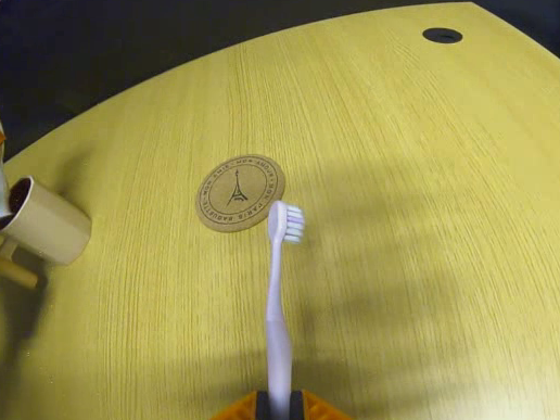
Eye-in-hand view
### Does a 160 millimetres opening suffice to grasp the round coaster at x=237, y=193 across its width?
Yes.

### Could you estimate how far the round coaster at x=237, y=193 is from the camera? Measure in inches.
Somewhere near 12.8 inches.

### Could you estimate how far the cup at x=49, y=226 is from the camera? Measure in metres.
Close to 0.317 metres.

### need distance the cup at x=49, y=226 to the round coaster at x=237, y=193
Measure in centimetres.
About 20.4 centimetres, straight-line.

